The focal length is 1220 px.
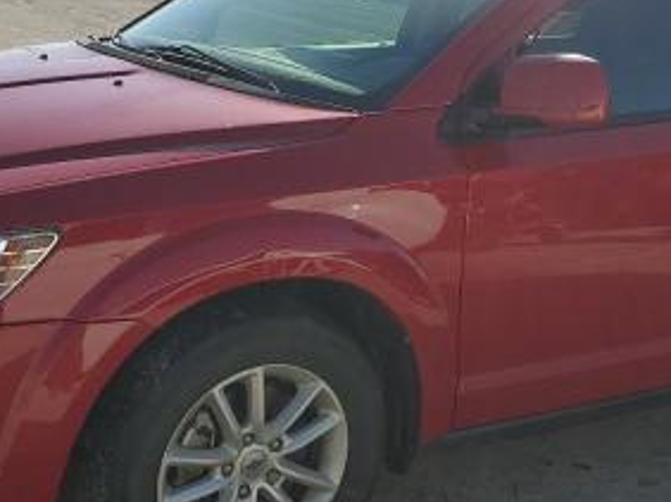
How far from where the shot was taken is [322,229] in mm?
2947

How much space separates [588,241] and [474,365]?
48 centimetres

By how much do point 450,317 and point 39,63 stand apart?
1.54m

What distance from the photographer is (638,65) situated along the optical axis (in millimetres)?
3612

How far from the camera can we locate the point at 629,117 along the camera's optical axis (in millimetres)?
3532

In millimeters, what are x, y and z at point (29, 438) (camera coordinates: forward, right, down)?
(2727, -671, 414)

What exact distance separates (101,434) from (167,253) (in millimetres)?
447

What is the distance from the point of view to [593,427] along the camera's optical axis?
441 centimetres

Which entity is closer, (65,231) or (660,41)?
(65,231)

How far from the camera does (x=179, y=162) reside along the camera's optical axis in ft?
9.30

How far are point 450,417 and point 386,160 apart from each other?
0.77 m

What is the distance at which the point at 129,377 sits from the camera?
9.24 feet

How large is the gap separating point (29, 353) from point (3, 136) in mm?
578

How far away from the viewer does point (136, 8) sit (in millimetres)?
20903

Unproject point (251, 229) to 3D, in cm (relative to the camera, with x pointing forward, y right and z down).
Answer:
(285, -19, -5)

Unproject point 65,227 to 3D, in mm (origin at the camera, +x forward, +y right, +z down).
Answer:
(2660, -578, -51)

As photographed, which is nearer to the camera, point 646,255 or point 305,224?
point 305,224

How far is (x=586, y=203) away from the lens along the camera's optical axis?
338cm

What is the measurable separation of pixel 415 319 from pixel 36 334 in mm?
978

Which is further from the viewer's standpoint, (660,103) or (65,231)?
(660,103)

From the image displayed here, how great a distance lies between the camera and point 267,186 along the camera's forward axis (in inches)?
114
